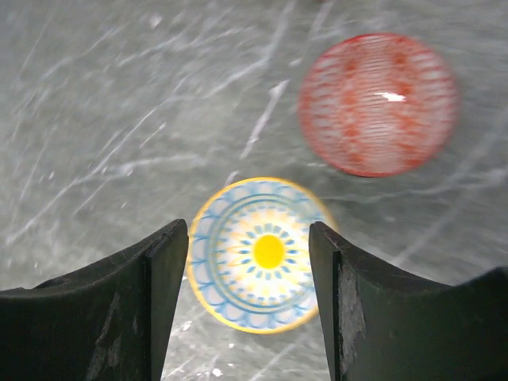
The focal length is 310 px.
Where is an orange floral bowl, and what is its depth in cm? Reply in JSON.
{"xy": [378, 102], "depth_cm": 28.9}
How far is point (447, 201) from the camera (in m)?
0.301
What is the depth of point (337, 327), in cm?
9.7
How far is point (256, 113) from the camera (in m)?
0.340
